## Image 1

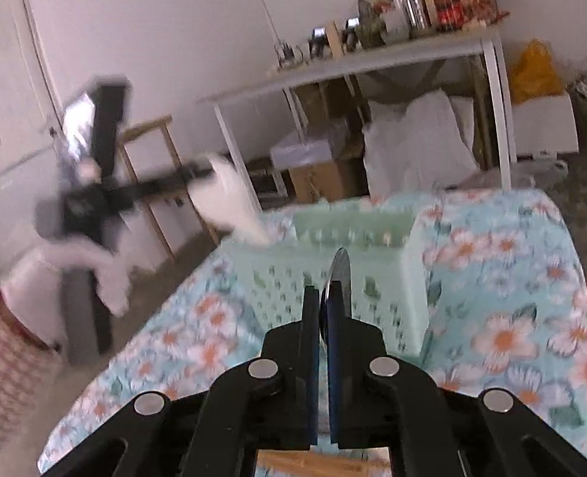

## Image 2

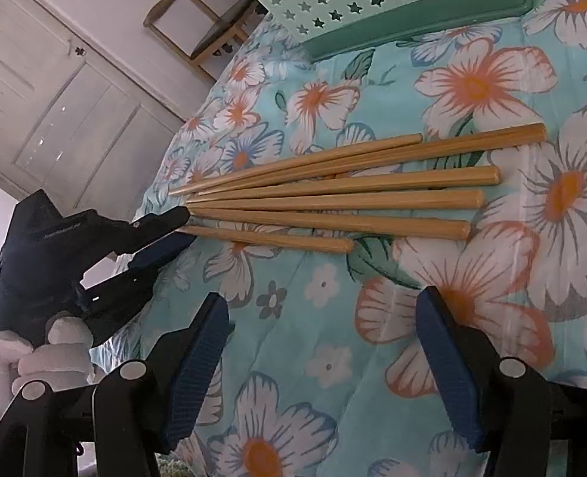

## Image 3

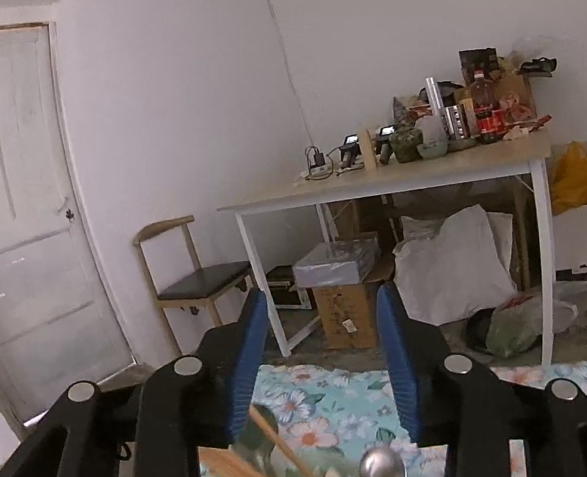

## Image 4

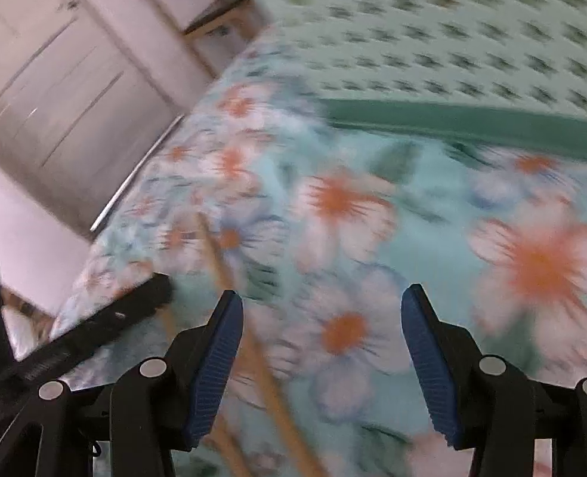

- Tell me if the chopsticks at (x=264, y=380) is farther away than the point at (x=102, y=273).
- Nope
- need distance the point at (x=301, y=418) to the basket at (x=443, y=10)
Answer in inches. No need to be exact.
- Approximately 7 inches
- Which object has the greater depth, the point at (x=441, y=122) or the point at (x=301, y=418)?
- The point at (x=441, y=122)
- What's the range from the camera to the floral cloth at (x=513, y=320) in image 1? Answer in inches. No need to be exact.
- Approximately 12 inches
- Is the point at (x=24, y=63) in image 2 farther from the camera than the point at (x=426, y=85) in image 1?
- Nope
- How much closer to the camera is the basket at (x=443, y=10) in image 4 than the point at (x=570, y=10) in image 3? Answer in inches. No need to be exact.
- 46 inches
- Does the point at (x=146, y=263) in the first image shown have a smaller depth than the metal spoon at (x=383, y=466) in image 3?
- Nope
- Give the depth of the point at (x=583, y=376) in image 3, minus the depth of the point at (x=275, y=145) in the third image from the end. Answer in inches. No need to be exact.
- 3 inches
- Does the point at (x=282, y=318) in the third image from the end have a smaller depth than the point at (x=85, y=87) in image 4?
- Yep
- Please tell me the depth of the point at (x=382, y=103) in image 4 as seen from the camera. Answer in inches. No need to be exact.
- Approximately 8 inches
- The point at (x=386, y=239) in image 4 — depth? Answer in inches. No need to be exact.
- Approximately 6 inches
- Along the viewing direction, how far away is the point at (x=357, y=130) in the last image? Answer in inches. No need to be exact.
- Approximately 9 inches
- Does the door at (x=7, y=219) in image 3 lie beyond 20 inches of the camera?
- Yep
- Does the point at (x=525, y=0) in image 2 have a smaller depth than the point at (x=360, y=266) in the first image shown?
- Yep
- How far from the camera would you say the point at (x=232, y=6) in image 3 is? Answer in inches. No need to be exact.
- Approximately 89 inches
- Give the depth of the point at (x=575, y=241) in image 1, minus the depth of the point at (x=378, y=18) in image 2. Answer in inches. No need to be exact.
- 32 inches
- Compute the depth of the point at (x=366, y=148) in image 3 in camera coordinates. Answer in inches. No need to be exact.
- Approximately 54 inches
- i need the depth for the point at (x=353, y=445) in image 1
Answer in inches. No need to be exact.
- Approximately 3 inches
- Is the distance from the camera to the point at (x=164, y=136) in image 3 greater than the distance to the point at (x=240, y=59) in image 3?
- Nope
